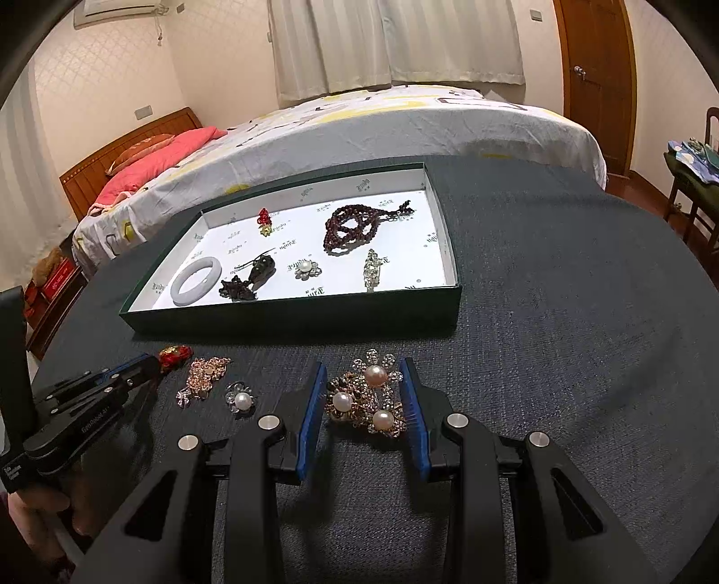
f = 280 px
**I'd like the distance from the camera to the surface at (186, 187). Answer in cm. Reply in plain English.**
Along the camera's viewing axis, the surface at (186, 187) is 58.3 cm out.

**between the surface at (295, 91) and the surface at (299, 204) which is further from camera
Reply in plain English.**
Between the surface at (295, 91) and the surface at (299, 204), the one lying at greater depth is the surface at (295, 91).

**i need the depth for the surface at (477, 219)
Answer in cm. Reply in plain English.**
The camera is separated from the surface at (477, 219) by 24.9 cm.

